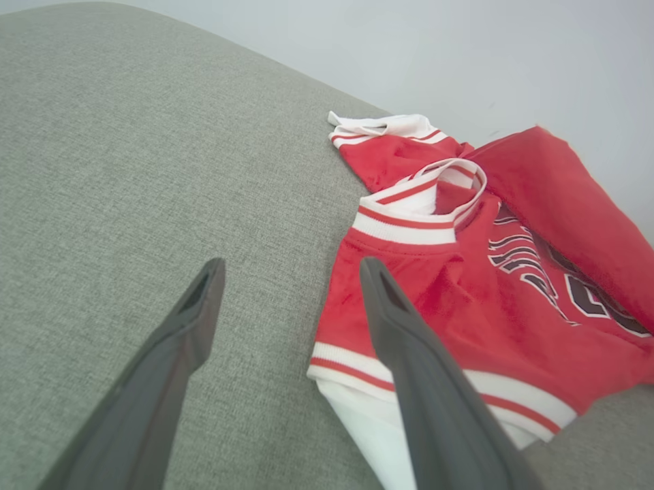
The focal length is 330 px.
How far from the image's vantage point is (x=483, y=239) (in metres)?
0.23

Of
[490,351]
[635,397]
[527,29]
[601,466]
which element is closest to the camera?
[490,351]

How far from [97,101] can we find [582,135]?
0.69 metres

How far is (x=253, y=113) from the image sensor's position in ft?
0.86

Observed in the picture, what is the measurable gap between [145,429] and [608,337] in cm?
22.6

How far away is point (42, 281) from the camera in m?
0.12

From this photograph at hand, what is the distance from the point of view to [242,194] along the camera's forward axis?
0.641ft

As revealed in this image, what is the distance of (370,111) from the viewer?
379mm

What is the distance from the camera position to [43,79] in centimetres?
20.2

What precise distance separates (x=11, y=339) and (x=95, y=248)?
5.0cm

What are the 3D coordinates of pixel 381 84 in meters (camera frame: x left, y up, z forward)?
(-0.090, 0.269, 0.574)

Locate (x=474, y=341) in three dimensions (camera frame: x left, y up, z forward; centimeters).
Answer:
(-6.6, -4.4, 15.3)

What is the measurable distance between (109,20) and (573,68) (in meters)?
0.63

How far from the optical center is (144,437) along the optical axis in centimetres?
5.5

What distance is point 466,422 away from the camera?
0.06 metres

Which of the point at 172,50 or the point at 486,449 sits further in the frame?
the point at 172,50

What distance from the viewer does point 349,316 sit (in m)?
0.16

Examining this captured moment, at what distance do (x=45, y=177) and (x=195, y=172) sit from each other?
3.03 inches

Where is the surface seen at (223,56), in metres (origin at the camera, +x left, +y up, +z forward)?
(0.108, 0.199, 0.340)

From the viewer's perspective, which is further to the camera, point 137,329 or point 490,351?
point 490,351

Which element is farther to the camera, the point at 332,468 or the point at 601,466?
the point at 601,466

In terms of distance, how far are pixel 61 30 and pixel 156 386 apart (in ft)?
1.15

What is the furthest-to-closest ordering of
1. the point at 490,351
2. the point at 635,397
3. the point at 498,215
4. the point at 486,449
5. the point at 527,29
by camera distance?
the point at 527,29, the point at 498,215, the point at 635,397, the point at 490,351, the point at 486,449
